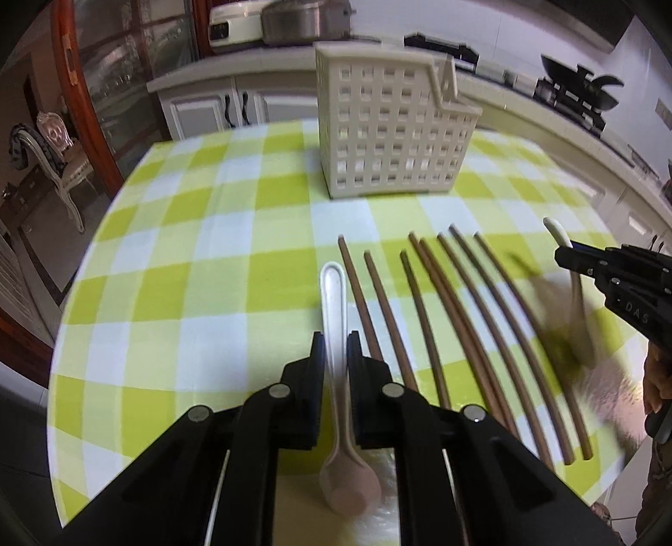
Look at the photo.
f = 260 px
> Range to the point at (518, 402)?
Maybe 143 mm.
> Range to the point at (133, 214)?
Maybe 259 mm.
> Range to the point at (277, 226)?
Maybe 239 mm.
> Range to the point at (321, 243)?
Maybe 227 mm.
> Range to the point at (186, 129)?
Maybe 743 mm.
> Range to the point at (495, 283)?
Maybe 205 mm.
